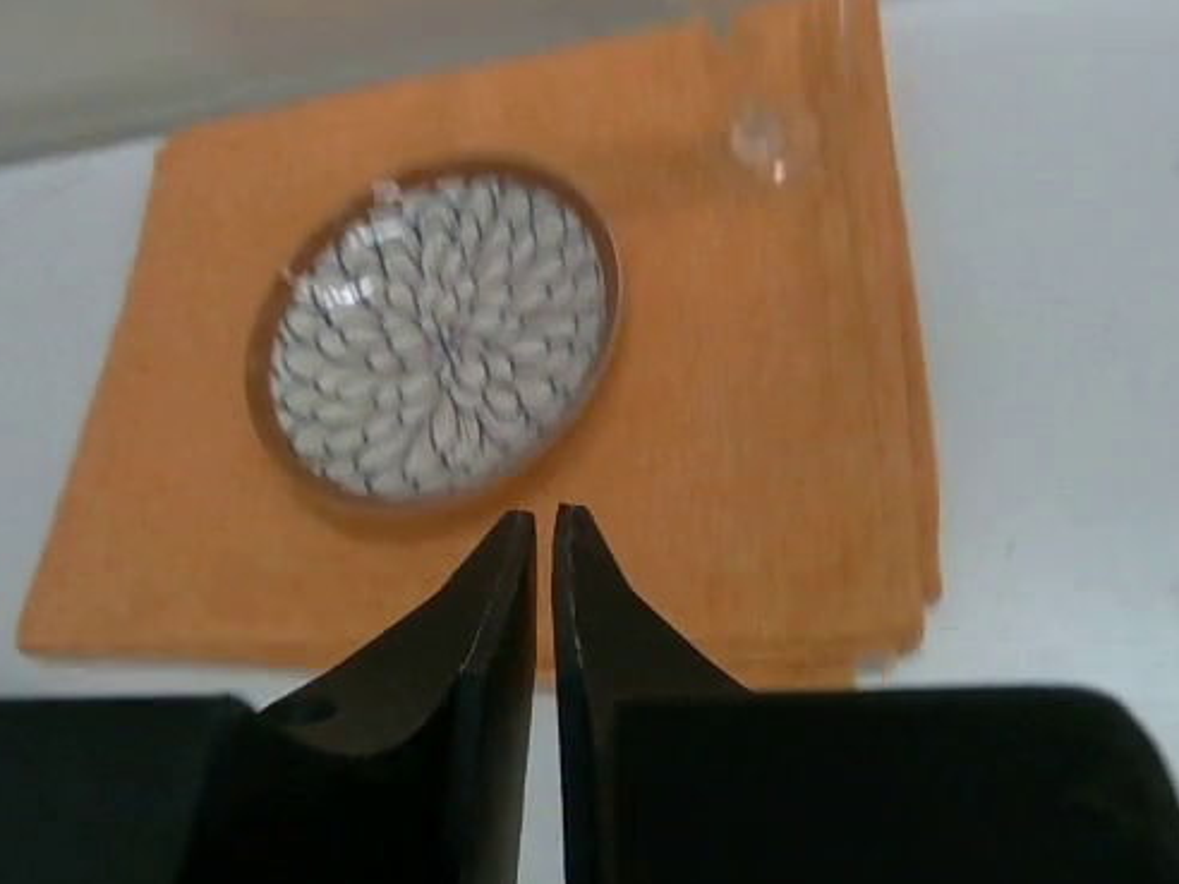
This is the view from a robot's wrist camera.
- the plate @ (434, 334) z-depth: 48 centimetres
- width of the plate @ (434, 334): 19 centimetres
